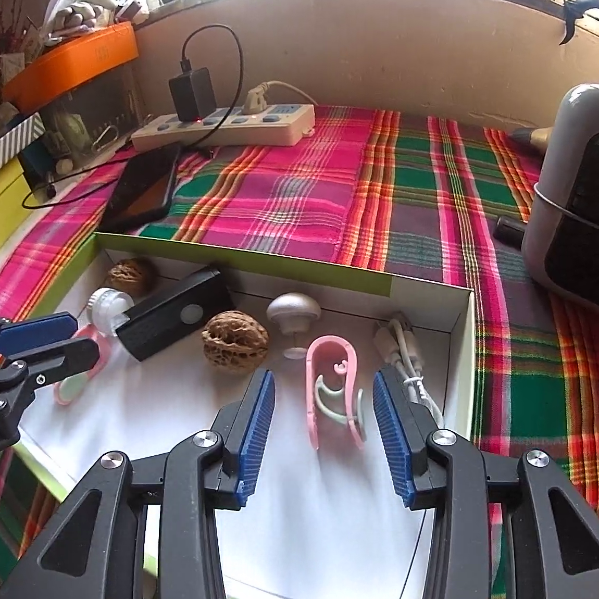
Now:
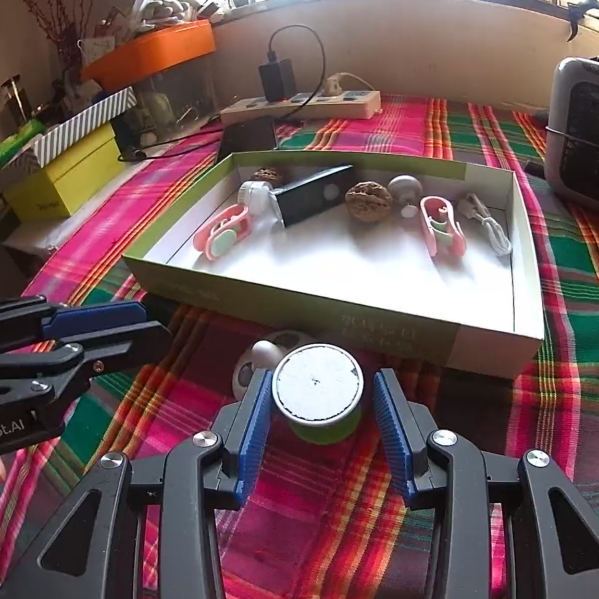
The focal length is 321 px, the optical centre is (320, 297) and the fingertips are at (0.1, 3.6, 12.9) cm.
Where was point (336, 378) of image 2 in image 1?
out of view
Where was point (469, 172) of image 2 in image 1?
[397, 285]
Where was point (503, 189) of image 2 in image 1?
[451, 310]
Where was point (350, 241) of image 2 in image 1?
[210, 399]
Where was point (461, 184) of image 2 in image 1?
[383, 302]
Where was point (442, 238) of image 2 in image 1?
[331, 425]
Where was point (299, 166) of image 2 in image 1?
[167, 259]
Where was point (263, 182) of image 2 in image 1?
[116, 291]
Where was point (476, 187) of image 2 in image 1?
[406, 307]
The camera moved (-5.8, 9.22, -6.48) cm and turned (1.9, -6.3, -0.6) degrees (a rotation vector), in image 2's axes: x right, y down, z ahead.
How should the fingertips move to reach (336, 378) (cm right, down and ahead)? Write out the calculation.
In image 1: out of view, so can't triangulate
Estimated depth: about 11.6 cm
Right of the camera = (x - centre x) * depth / focal length = (336 - 320) * 11.6 / 321 = 0.6 cm
Down from the camera = (y - centre y) * depth / focal length = (378 - 297) * 11.6 / 321 = 2.9 cm
Offset = (right, down, depth) - fingertips = (0.6, 2.9, 11.6) - (0.1, 3.6, 12.9) = (0.5, -0.7, -1.3) cm
If I closed now, would that point be between the fingertips? yes
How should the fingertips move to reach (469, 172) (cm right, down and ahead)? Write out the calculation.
In image 1: (397, 285)
Lens distortion: too large to triangulate
Estimated depth: about 20.4 cm
Right of the camera: about 10.9 cm
Down from the camera: about -9.1 cm
Offset = (right, down, depth) - fingertips = (10.9, -9.1, 20.4) - (0.1, 3.6, 12.9) = (10.8, -12.7, 7.5) cm
If I closed now, would that point be between the fingertips? no
